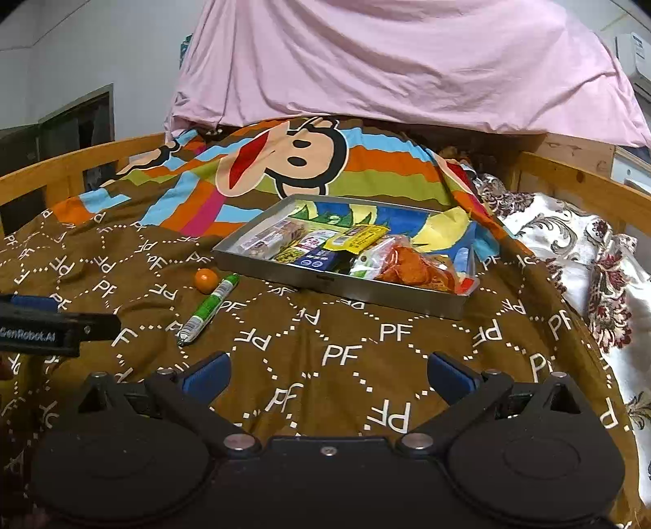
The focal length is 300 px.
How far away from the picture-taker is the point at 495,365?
0.723ft

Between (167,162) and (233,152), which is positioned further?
(167,162)

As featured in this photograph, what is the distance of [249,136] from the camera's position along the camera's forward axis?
0.742 metres

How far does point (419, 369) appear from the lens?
245mm

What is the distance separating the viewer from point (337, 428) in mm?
194

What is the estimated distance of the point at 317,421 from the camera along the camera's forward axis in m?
0.201

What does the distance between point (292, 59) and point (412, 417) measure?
1024mm

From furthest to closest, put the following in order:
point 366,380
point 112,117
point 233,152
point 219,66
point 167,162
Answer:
1. point 112,117
2. point 219,66
3. point 167,162
4. point 233,152
5. point 366,380

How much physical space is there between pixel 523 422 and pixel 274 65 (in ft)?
3.553

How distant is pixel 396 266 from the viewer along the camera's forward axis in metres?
0.338

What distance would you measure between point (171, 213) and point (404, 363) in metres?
0.465

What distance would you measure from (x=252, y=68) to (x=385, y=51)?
47.3cm

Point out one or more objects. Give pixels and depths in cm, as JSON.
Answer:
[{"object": "grey metal tray", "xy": [338, 285], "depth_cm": 35.2}, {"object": "orange packet", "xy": [419, 267], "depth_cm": 32.4}, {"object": "small orange fruit", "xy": [206, 279], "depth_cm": 35.1}, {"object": "floral cloth", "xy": [590, 261], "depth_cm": 31.3}, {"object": "green stick snack", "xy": [210, 307], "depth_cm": 31.8}]

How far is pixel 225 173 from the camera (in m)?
0.618

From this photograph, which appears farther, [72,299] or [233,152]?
[233,152]

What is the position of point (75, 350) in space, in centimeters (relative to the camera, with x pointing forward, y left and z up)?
(13.1, 15.2, -4.2)

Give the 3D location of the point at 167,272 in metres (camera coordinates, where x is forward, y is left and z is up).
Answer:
(0.347, 0.205, 0.010)

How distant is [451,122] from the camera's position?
26.08 inches
